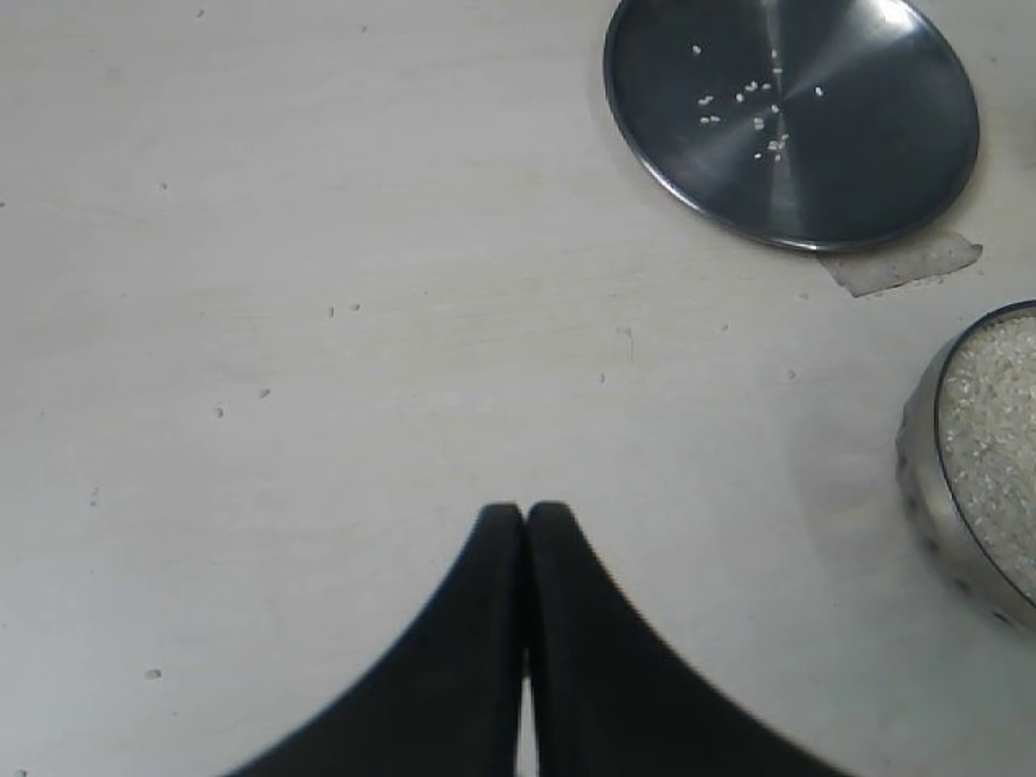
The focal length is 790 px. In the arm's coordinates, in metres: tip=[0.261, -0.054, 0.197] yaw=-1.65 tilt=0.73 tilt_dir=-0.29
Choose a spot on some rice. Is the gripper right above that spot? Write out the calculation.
Rice: at (988, 395)
Going straight down, the gripper lands at: (421, 616)
Offset right in the picture: about 0.218 m
Offset up in the picture: about 0.085 m
Picture right, in the arm's axes = (cos(yaw), sin(yaw)) = (cos(-1.65), sin(-1.65)) = (-0.079, -0.997)
Picture up, in the arm's axes = (-sin(yaw), cos(yaw)) = (0.997, -0.079)
Move = offset right * picture right + offset up * picture up = 0.218 * (-0.079, -0.997) + 0.085 * (0.997, -0.079) = (0.068, -0.224) m
Goal = tip + move = (0.261, -0.054) + (0.068, -0.224) = (0.329, -0.278) m
Distance to move = sqrt(0.068^2 + (-0.224)^2) = 0.234 m
Lined up (within 0.02 m)? 0.234 >= 0.02, so no
